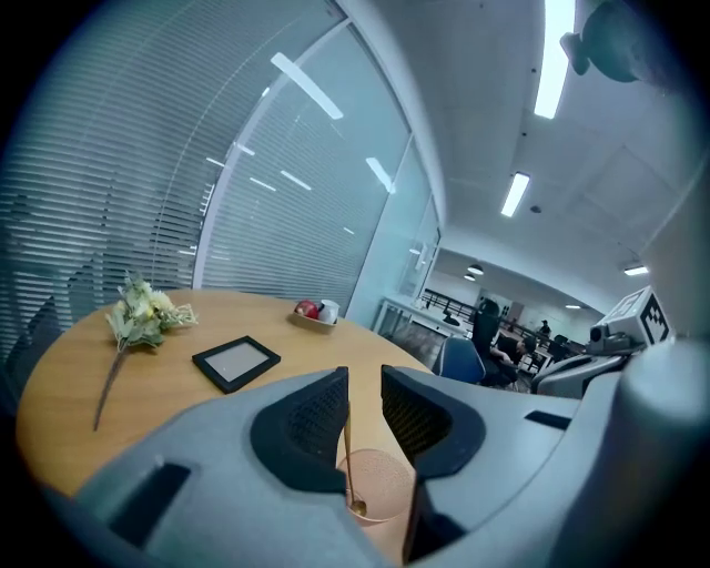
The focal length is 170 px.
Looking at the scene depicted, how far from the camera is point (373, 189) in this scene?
1.137 metres

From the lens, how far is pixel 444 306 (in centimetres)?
420.2

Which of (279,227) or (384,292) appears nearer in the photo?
(279,227)

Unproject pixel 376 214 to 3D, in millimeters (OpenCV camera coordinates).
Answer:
(141, -568, 1288)

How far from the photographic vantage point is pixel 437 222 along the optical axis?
10.085 feet

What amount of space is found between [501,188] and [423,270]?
225.3 cm

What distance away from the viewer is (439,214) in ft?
9.492

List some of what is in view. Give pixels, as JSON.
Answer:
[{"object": "cup", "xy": [377, 488]}, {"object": "spoon", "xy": [346, 466]}]

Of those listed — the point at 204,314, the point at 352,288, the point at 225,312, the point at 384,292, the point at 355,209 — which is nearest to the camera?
the point at 204,314

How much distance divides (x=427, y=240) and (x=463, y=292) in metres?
2.364

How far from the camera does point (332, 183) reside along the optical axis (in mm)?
840

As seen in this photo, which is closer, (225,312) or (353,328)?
(225,312)

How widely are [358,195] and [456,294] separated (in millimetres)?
4323

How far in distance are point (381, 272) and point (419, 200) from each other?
112.1 cm

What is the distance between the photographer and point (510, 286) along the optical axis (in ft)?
11.866

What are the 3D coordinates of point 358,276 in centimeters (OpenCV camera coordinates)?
(-0.3, -6.7, 139.5)

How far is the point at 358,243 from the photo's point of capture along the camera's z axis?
48.62 inches

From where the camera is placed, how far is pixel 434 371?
2.491 feet
